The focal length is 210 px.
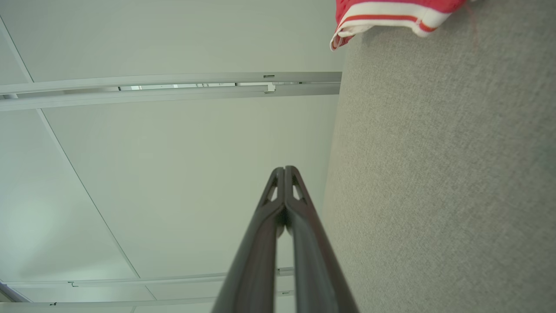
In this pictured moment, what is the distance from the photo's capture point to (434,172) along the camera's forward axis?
157 millimetres

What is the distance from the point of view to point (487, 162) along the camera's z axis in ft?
0.39

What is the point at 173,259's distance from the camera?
1004 mm

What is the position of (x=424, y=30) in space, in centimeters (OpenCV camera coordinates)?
(9.7, -8.3, 13.5)

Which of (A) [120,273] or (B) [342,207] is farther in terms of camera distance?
(A) [120,273]

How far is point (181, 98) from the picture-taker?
65.8cm

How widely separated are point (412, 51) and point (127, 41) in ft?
2.35

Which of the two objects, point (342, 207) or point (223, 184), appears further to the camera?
point (223, 184)

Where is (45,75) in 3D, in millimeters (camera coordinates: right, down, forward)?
(-705, -248, 611)

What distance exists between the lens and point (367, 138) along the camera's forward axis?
0.836ft

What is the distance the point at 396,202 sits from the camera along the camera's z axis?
20.3 centimetres

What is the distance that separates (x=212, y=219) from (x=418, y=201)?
85.7 centimetres

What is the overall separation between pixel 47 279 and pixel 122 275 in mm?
433

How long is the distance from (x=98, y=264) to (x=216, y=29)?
1198 millimetres

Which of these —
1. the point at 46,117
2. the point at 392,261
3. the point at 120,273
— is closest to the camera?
the point at 392,261

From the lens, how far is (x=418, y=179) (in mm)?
173

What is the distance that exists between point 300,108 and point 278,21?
10.04 inches

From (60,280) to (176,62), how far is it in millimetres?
1323

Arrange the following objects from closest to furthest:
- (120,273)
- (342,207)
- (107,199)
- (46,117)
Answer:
1. (342,207)
2. (46,117)
3. (107,199)
4. (120,273)

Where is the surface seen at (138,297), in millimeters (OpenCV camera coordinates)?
(-758, 774, 1141)

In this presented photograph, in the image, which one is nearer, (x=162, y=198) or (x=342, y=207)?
(x=342, y=207)

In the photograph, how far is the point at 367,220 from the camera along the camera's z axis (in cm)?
26.6

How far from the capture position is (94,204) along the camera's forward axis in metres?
0.84
